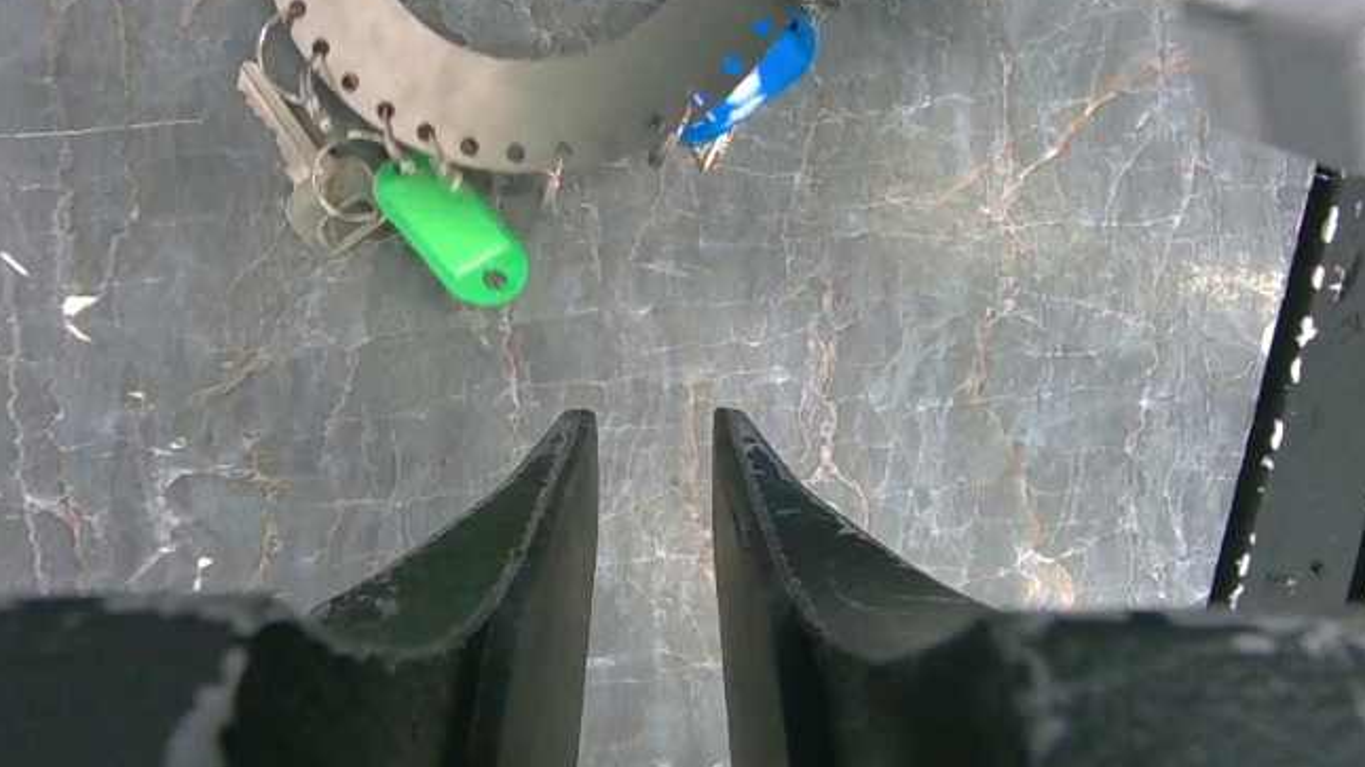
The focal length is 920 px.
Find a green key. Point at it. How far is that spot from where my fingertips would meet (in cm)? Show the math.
Where the fingertips would meet: pixel (650, 428), depth ≈ 14.9 cm
Green key: pixel (472, 252), depth ≈ 22.4 cm
Forward = object depth - fingertip depth = 22.4 - 14.9 = 7.5 cm
Right of the fingertips ≈ -4.5 cm
Down from the fingertips ≈ -3.4 cm
Distance = sqrt(forward^2 + right^2 + down^2) = sqrt(7.5^2 + (-4.5)^2 + (-3.4)^2) = 9.4 cm
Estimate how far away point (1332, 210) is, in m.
0.28
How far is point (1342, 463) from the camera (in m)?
0.28
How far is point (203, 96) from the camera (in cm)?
22.9
